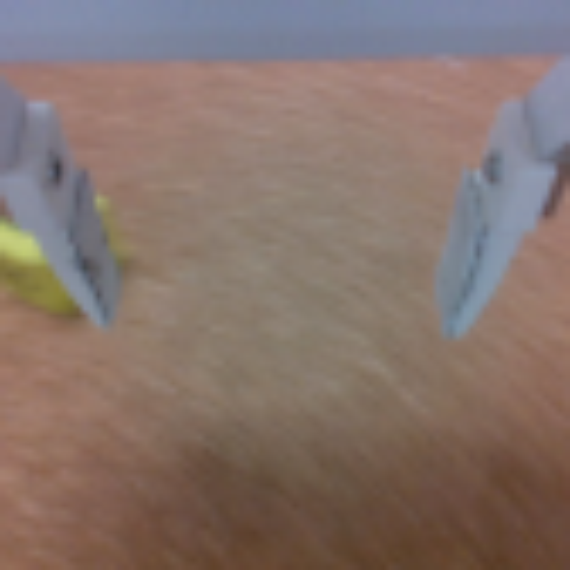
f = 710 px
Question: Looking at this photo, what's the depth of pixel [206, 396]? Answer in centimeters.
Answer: 24.8 cm.

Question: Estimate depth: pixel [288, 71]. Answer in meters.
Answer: 0.345 m or so.

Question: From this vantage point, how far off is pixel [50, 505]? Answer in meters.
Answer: Looks like 0.227 m.

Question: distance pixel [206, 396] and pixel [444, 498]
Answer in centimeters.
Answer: The distance is about 8.5 cm.

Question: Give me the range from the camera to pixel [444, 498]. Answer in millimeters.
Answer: That's 223 mm.

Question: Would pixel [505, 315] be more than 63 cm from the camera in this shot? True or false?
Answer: false

